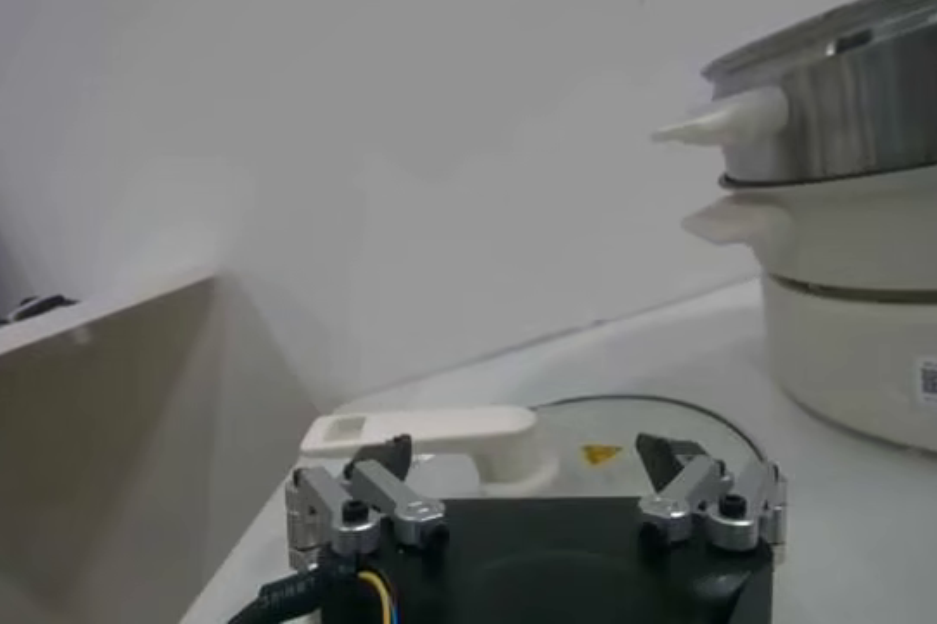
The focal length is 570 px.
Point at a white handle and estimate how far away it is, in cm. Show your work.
Location: (745, 116)
Opposite edges: (671, 141), (786, 105)
Apparent size = sqrt((786 - 671)^2 + (141 - 105)^2) = 121 px
Physical size: about 6.1 cm
Depth = focal length * physical size / apparent size = 570 * 6.1 / 121 = 28.7 cm
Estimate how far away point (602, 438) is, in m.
0.41
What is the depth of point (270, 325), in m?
0.69
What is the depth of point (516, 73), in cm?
60.3
